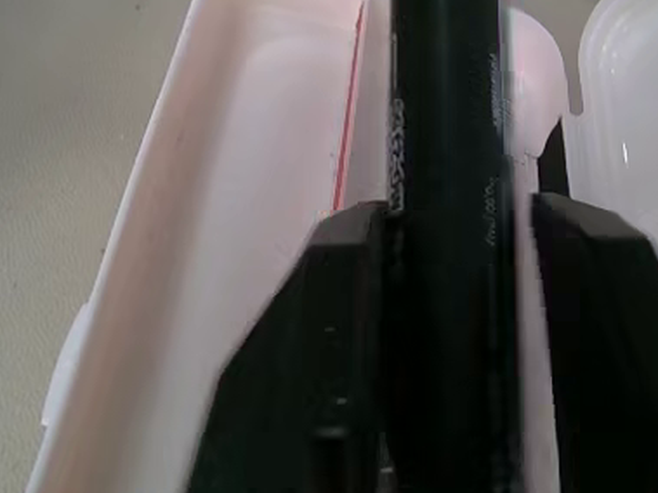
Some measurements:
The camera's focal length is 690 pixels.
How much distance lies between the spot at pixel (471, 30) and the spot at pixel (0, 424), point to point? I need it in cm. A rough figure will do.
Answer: 11 cm.
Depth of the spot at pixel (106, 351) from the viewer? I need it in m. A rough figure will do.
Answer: 0.14 m.
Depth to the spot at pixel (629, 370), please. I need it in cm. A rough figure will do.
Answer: 6 cm.
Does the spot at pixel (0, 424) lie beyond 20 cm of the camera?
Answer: Nope.
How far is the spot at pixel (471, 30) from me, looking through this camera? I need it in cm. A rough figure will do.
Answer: 10 cm.
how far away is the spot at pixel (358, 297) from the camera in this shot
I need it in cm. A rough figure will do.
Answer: 7 cm.
